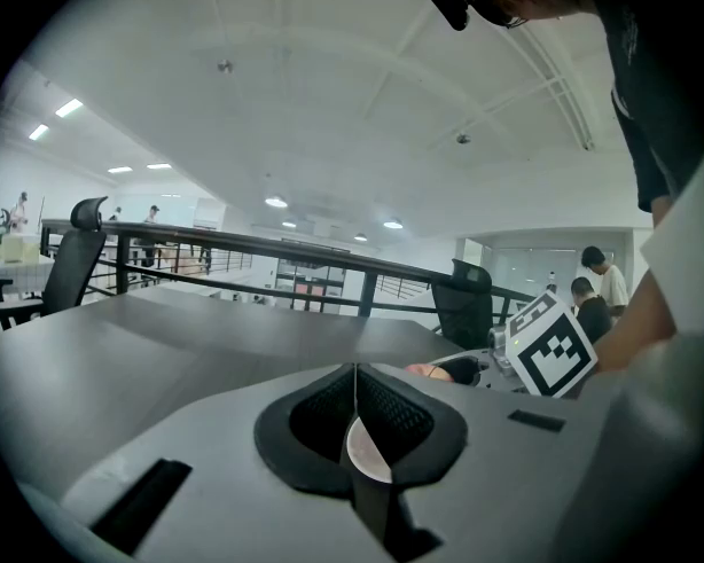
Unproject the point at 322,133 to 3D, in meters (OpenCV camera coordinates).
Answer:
(-0.571, -2.833, 2.696)

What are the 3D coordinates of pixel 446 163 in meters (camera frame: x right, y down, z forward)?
(1.932, -2.425, 2.872)

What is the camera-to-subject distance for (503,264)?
4133 mm

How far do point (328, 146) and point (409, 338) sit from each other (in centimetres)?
391.1

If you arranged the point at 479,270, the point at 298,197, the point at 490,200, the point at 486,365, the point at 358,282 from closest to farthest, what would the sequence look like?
the point at 486,365 → the point at 479,270 → the point at 490,200 → the point at 298,197 → the point at 358,282

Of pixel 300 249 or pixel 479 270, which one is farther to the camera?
pixel 479 270

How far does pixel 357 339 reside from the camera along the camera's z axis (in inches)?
20.38

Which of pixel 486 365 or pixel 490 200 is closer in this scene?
pixel 486 365

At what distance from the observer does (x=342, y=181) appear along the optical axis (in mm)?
4158

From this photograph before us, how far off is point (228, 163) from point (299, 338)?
14.797 feet

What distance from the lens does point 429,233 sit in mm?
4802

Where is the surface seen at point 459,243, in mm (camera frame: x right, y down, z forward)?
(2872, -1013, 4151)

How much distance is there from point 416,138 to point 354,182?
198.9cm

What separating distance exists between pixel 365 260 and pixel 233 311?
1.947 feet

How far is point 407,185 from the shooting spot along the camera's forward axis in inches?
152.43

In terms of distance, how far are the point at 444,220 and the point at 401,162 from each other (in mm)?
1995

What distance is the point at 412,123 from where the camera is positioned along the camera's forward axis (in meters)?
2.20

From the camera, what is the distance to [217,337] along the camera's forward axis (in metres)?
0.34

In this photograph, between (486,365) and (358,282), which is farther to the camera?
(358,282)

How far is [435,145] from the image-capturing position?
252.2cm

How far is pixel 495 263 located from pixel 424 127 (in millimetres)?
4306

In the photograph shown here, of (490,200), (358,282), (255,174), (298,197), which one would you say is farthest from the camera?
(358,282)

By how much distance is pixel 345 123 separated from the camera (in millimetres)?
2426
